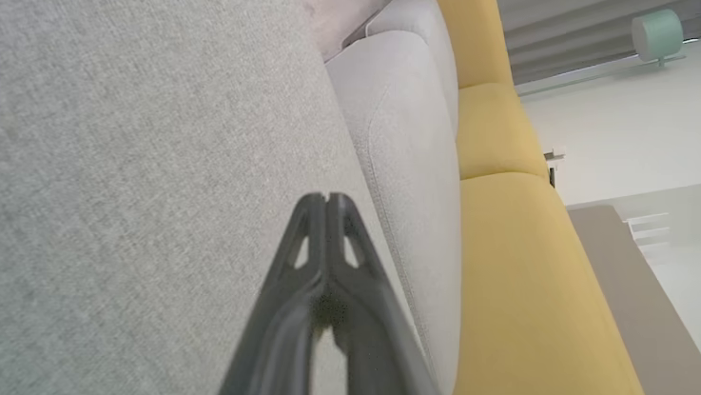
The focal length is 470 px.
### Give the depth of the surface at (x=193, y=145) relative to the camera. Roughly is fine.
Around 20 centimetres

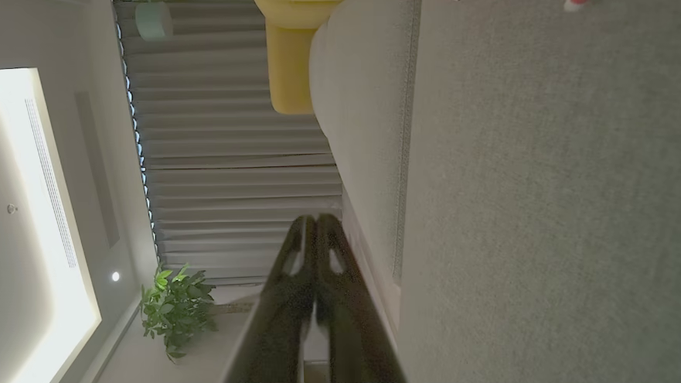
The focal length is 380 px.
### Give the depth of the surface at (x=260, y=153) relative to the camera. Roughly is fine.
Around 378 centimetres

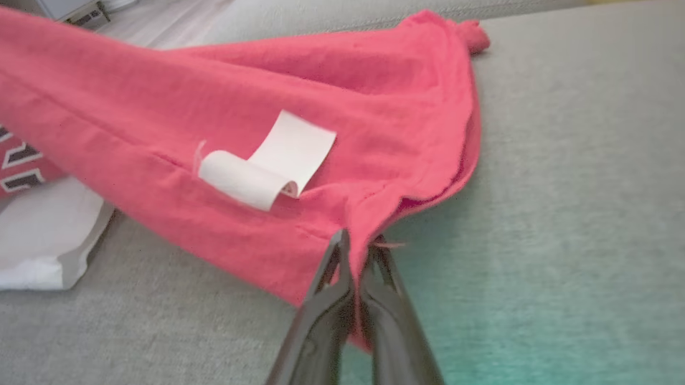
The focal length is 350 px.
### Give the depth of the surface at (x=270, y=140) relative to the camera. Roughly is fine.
Around 15 centimetres

